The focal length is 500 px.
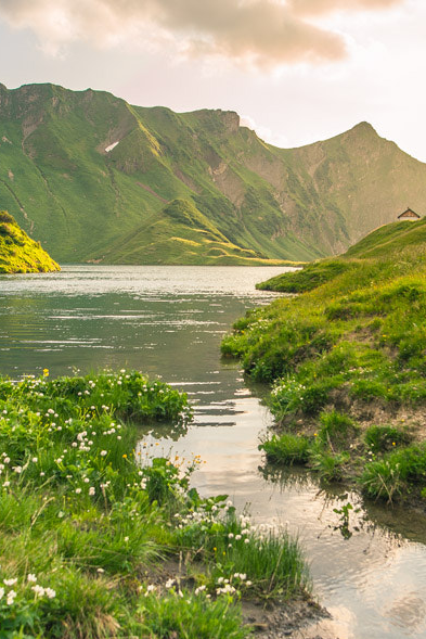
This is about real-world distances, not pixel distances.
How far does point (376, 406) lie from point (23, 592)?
10.0 metres

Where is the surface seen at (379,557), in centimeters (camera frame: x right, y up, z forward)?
(271, -386, 788)

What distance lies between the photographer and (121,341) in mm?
32436

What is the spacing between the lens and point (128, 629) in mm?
5104

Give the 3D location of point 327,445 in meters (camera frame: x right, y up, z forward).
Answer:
(2.91, -3.19, 12.41)

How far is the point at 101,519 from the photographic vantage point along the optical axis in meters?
7.65

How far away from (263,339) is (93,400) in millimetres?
10261

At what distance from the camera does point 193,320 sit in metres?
44.5

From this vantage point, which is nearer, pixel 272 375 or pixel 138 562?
pixel 138 562

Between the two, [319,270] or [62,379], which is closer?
[62,379]

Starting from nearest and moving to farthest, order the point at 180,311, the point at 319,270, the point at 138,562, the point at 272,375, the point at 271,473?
the point at 138,562 → the point at 271,473 → the point at 272,375 → the point at 180,311 → the point at 319,270

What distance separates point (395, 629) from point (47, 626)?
162 inches

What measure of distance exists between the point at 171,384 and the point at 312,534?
40.8ft

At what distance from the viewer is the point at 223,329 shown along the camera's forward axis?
39.1 metres

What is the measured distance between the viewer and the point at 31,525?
690 centimetres

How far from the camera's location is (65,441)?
11359mm

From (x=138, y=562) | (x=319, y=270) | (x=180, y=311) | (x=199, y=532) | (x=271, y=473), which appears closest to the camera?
(x=138, y=562)

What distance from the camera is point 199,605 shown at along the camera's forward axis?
18.2 feet

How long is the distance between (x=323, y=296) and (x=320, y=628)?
76.5 feet

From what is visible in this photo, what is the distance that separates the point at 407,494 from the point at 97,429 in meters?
7.06

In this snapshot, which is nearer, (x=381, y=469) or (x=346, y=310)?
(x=381, y=469)

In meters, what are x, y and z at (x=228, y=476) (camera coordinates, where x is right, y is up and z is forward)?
(0.37, -3.66, 11.53)

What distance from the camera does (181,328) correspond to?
128 ft
